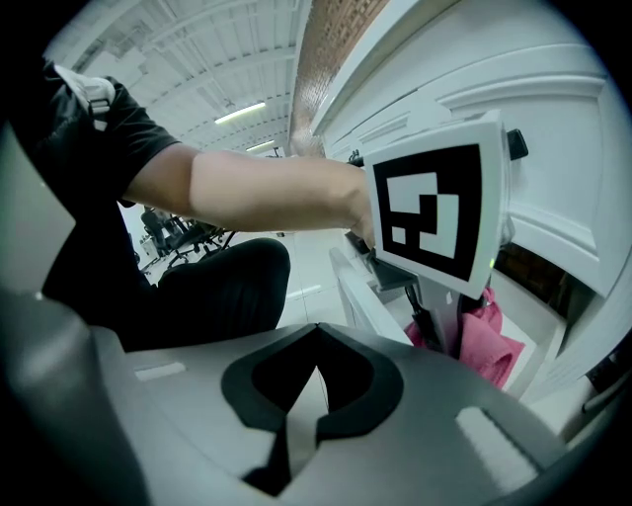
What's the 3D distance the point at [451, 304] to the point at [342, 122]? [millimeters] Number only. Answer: 590
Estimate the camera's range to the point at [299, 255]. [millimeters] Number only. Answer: 1233
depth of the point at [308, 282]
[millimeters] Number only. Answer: 881
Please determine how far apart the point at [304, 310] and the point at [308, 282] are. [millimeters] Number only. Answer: 217
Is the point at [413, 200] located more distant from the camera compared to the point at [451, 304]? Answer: No
